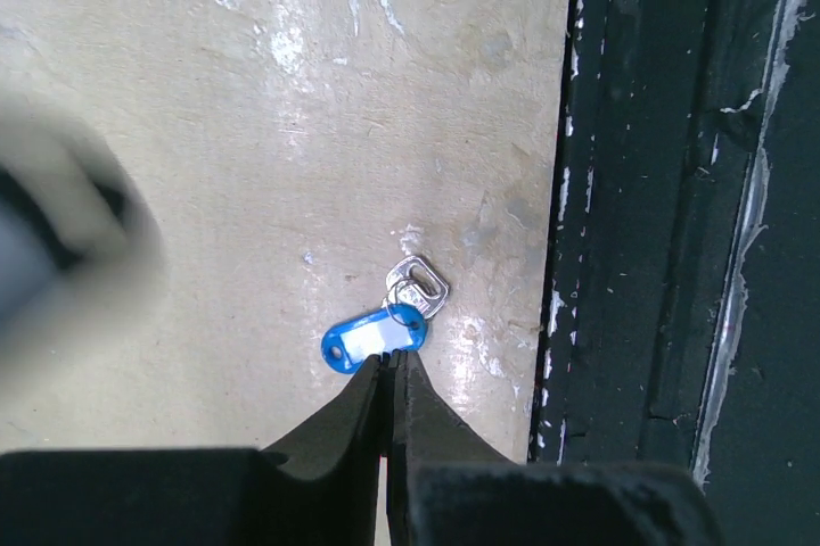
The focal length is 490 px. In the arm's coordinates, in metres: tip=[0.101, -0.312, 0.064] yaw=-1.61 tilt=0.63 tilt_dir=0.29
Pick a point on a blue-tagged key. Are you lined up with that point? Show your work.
Blue-tagged key: pixel (387, 330)
Going straight down, the gripper lands at: (432, 302)
Gap right in the image ≈ -0.018 m
Gap up in the image ≈ -0.014 m
Image right, in the arm's axes = (cos(yaw), sin(yaw)) = (cos(-1.61), sin(-1.61)) = (-0.039, -0.999)
Image up, in the arm's axes = (-sin(yaw), cos(yaw)) = (0.999, -0.039)
Move = gap right × image right + gap up × image up = -0.018 × (-0.039, -0.999) + (-0.014) × (0.999, -0.039) = (-0.013, 0.019) m
Target = tip + move = (0.101, -0.312) + (-0.013, 0.019) = (0.088, -0.293) m
Distance to move = √((-0.013)² + 0.019²) = 0.023 m
Lined up (within 0.02 m)? 0.023 ≥ 0.02, so no
